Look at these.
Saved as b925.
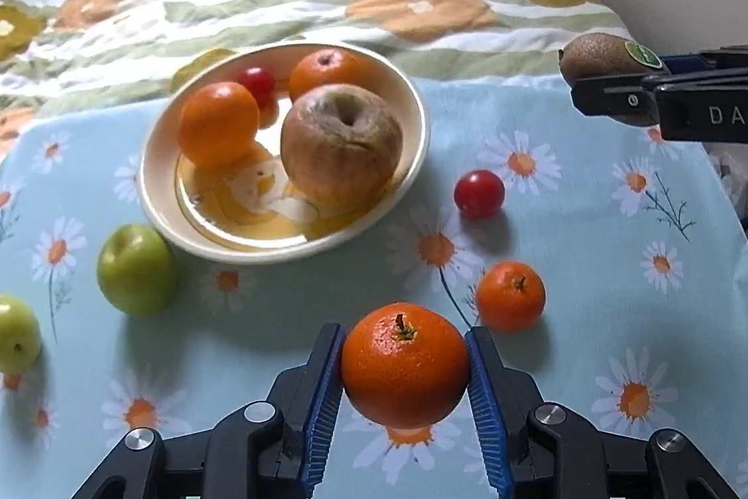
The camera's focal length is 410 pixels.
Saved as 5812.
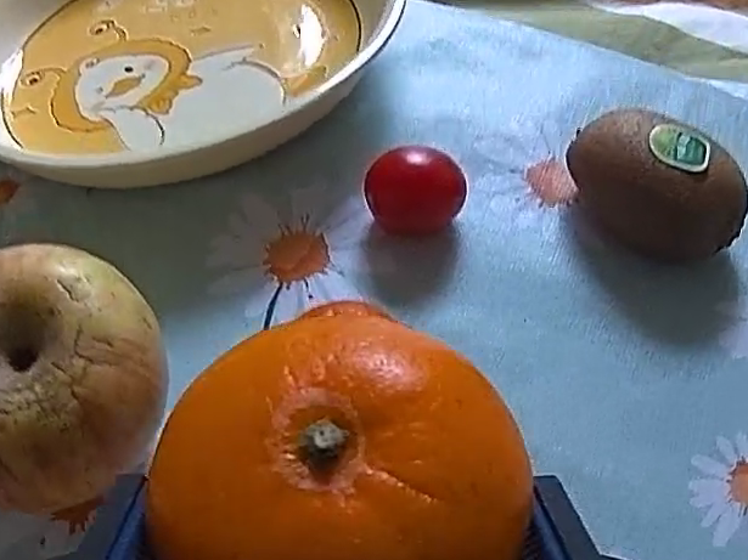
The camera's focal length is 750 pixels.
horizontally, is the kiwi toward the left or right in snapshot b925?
right
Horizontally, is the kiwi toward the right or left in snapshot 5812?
right
